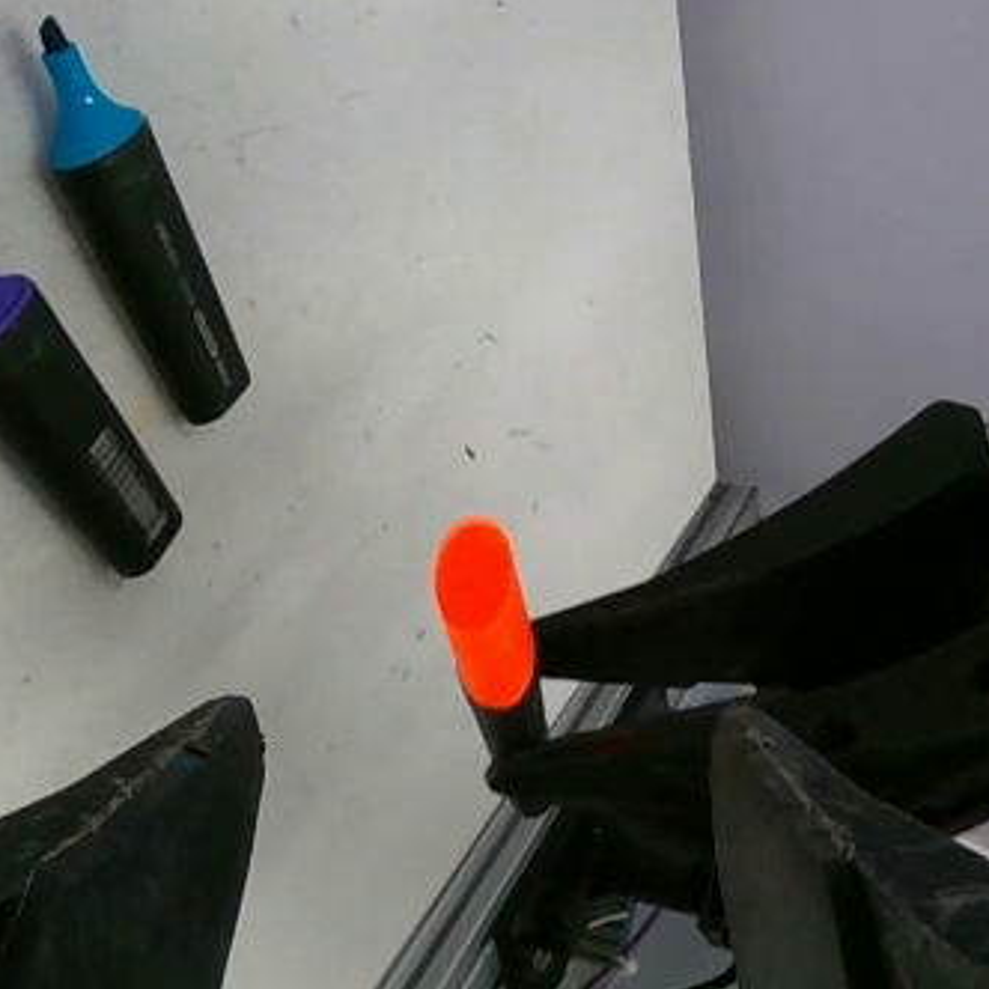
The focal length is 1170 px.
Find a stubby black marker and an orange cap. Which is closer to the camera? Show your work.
Stubby black marker: at (111, 171), depth: about 26.0 cm
Orange cap: at (475, 573), depth: about 23.0 cm
Depths: 23.0 < 26.0
Closer to the camera: orange cap
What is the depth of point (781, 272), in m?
0.689
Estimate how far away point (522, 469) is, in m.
0.492
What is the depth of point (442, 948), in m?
0.478
